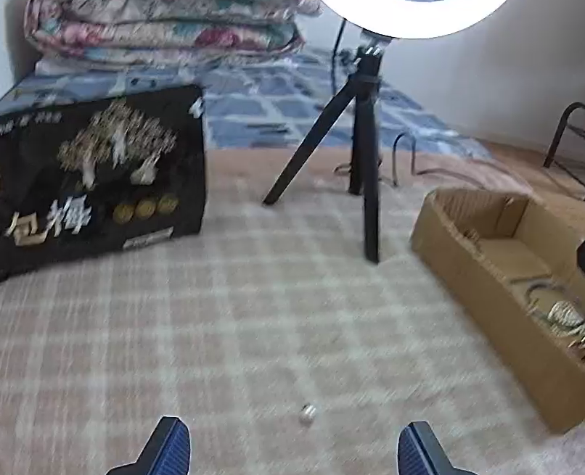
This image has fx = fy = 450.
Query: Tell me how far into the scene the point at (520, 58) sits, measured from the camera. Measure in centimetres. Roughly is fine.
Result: The z-distance from the camera to the point at (520, 58) is 182 cm.
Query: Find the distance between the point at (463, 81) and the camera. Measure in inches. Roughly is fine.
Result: The point at (463, 81) is at a depth of 73 in.
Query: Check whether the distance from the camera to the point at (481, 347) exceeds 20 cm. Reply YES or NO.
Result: YES.
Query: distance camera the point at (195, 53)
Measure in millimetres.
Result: The point at (195, 53) is at a depth of 1085 mm.
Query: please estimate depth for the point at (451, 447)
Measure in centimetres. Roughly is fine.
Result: Looking through the camera, the point at (451, 447) is about 26 cm away.
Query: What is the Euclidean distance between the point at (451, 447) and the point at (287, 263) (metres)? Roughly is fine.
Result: The actual distance between the point at (451, 447) and the point at (287, 263) is close to 0.22 m.
